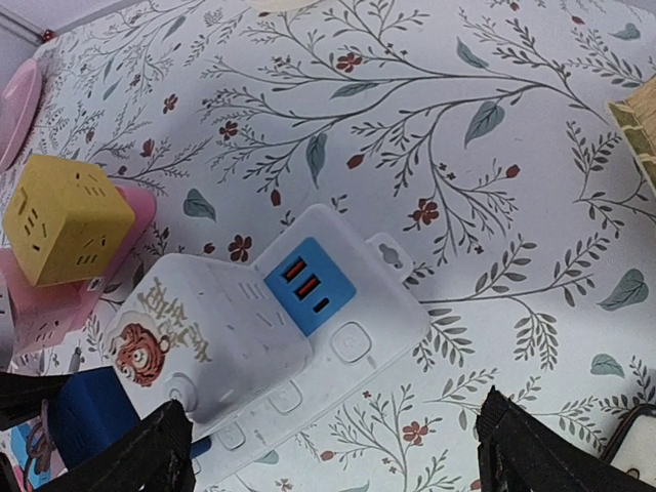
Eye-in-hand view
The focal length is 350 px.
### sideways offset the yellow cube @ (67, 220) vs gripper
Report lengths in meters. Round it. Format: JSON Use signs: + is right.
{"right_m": -0.14}

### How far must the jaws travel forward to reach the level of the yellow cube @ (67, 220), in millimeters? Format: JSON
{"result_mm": 74}

